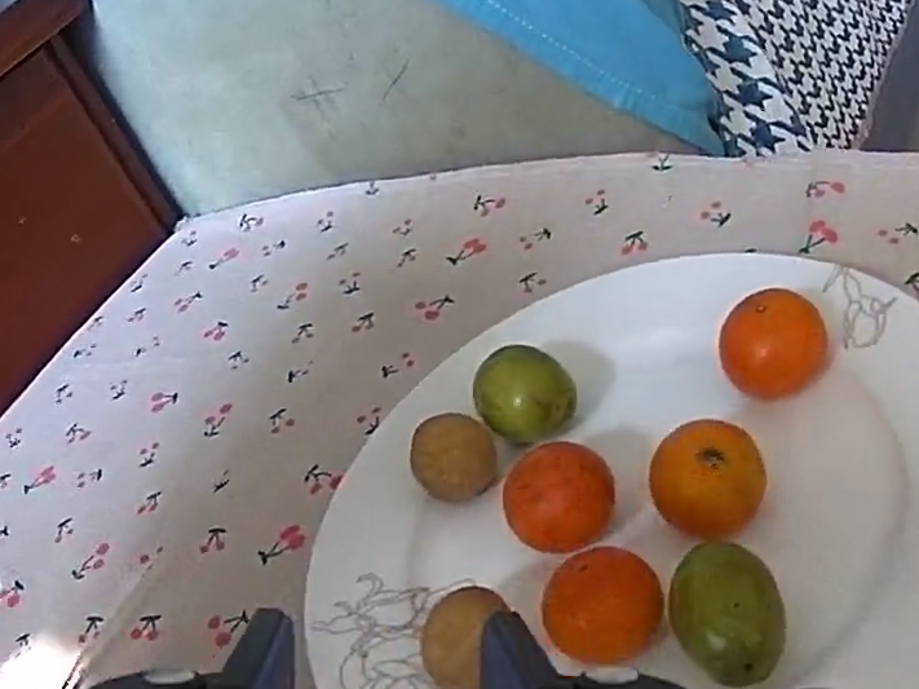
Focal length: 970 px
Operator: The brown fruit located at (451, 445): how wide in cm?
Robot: 3 cm
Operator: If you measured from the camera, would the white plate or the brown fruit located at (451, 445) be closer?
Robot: the white plate
